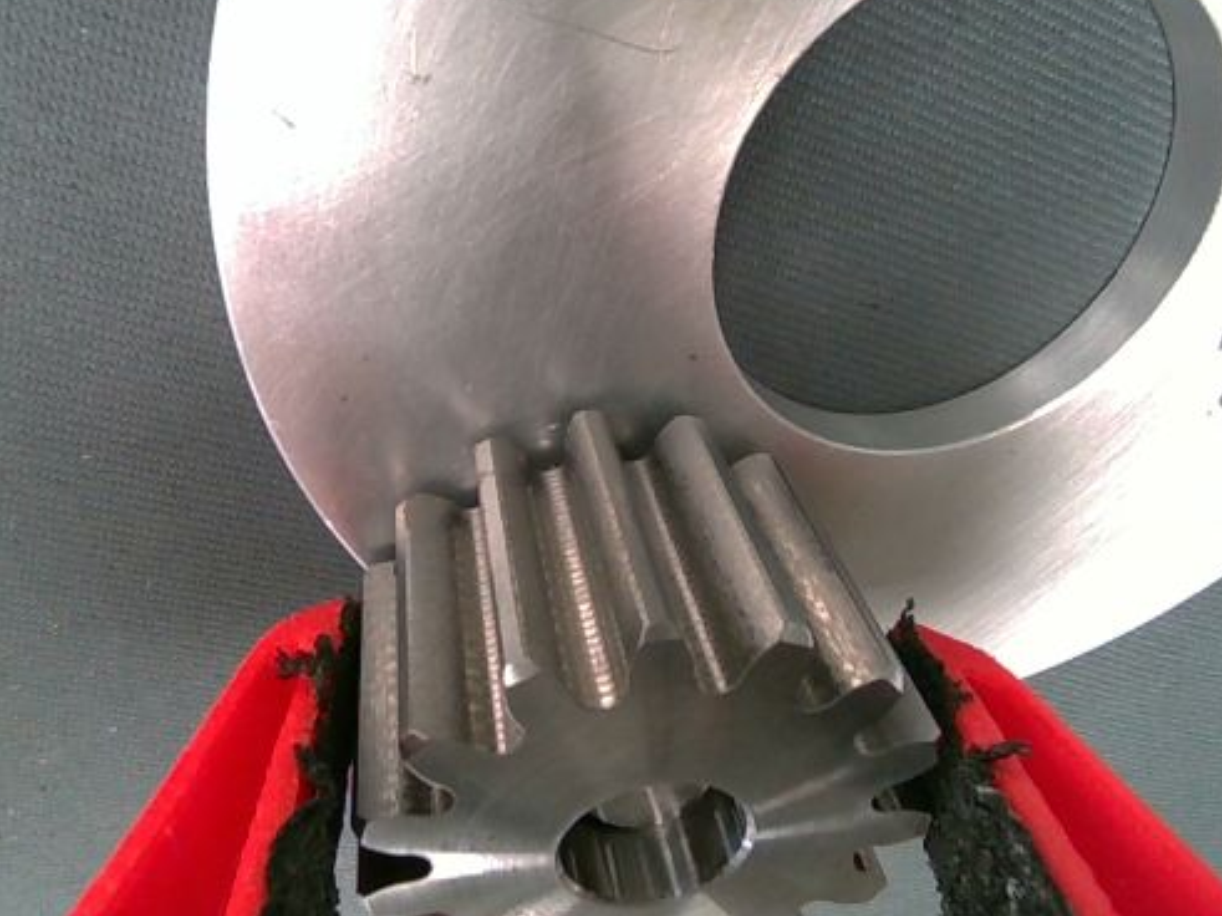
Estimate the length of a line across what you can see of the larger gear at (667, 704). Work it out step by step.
Real size ≈ 4.6 cm
Endpoints: (362, 704), (927, 704)
Apparent size = 927 - 362 = 565 px
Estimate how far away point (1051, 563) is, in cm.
11.6
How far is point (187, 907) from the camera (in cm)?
6.2
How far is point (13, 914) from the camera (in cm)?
13.8
